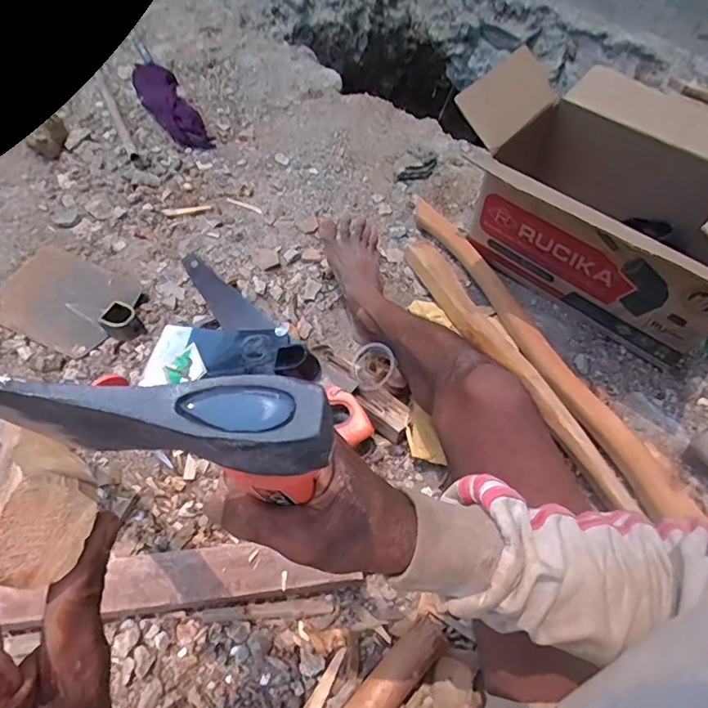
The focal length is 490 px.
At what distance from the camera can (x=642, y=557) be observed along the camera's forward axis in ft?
1.073

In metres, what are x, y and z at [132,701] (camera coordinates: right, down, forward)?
(-0.232, 0.363, 0.512)

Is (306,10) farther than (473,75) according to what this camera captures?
No

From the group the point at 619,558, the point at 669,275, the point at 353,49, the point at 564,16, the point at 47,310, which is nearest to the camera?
the point at 619,558

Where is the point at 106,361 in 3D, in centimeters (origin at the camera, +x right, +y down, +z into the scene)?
(-40.1, 1.3, 79.2)

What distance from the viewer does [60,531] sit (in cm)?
19.7

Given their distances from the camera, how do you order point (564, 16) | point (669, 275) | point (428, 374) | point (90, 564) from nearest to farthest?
1. point (90, 564)
2. point (428, 374)
3. point (669, 275)
4. point (564, 16)

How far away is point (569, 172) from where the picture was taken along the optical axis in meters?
1.046

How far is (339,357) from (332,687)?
43.9 cm

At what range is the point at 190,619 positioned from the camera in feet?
1.860

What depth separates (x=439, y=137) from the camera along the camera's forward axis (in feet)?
3.639

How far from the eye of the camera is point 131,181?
3.353 feet

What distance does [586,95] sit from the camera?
0.924m

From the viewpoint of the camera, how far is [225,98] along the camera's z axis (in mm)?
1176

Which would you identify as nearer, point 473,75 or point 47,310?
point 47,310

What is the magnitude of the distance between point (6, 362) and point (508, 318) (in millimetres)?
826

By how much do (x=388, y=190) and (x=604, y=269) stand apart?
1.546 feet

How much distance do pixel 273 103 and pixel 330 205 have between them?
0.362 meters

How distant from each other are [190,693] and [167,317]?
22.17 inches

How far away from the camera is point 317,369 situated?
73.4 centimetres

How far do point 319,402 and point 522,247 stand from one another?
2.544 feet

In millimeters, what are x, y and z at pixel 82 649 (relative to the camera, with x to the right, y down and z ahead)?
(-115, 125, 206)

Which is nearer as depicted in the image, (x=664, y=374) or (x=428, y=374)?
(x=428, y=374)
